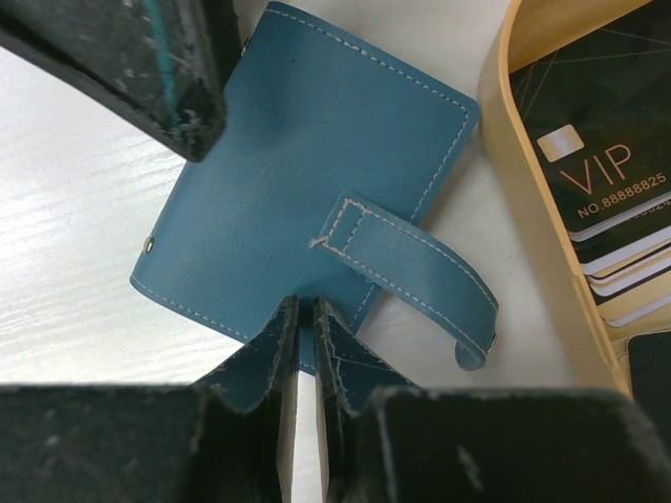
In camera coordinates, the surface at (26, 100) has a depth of 0.18 meters.
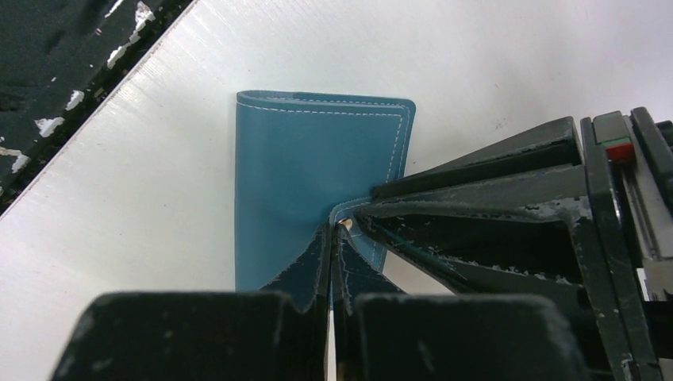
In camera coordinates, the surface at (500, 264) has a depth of 0.11 meters.
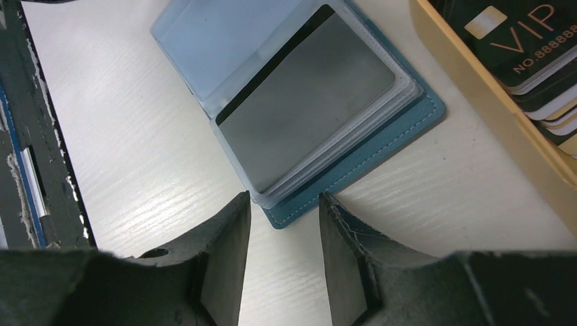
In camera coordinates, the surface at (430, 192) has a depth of 0.13 meters.
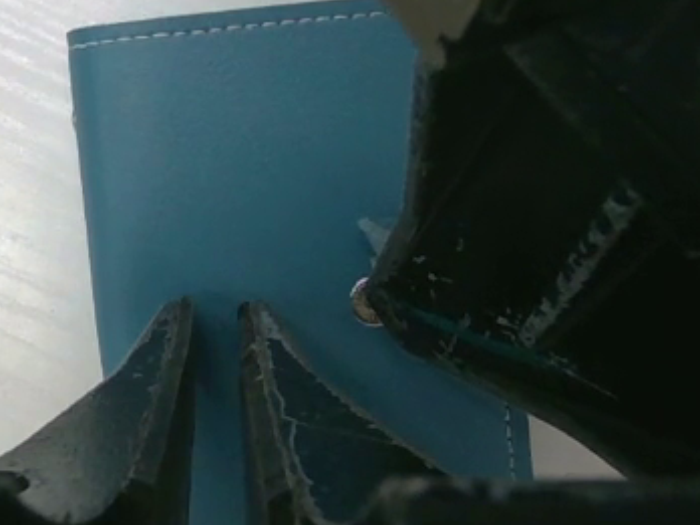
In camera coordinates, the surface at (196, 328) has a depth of 0.15 meters.
